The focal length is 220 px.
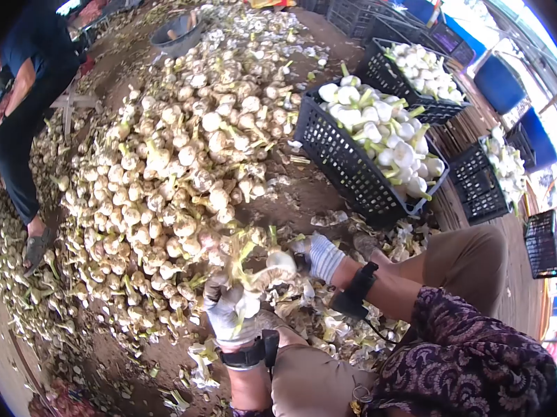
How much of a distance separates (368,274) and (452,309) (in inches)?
6.47

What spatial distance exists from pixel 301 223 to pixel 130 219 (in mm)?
516

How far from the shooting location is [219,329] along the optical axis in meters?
0.279

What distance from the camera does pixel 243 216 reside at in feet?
2.188

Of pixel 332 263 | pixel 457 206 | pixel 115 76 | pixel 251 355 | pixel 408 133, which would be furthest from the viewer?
pixel 115 76

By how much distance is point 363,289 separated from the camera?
330 mm

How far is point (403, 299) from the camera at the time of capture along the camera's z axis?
28.6 centimetres

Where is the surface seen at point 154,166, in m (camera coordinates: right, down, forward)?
(-0.342, -0.119, 0.513)

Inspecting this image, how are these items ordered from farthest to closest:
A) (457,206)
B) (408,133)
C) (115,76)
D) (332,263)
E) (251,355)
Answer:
(115,76)
(457,206)
(408,133)
(332,263)
(251,355)

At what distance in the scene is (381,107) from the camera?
47.4 centimetres

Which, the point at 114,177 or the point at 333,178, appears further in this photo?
the point at 333,178

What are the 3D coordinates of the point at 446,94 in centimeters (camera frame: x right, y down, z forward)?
(64.4, -44.7, 54.2)

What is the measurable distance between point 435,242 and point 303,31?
1.431m

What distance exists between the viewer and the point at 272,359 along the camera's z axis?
0.315m

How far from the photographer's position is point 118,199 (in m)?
0.497

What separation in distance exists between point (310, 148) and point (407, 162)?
1.154 feet

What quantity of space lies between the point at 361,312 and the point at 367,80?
30.23 inches

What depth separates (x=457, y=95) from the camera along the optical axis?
58.1 cm

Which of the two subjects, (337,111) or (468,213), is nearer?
(337,111)

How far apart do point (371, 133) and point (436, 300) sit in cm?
40.0

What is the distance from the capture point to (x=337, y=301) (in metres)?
0.333

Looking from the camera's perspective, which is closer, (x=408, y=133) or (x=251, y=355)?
(x=251, y=355)

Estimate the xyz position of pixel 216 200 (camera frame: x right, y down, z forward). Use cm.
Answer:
(-17.5, -2.2, 58.5)
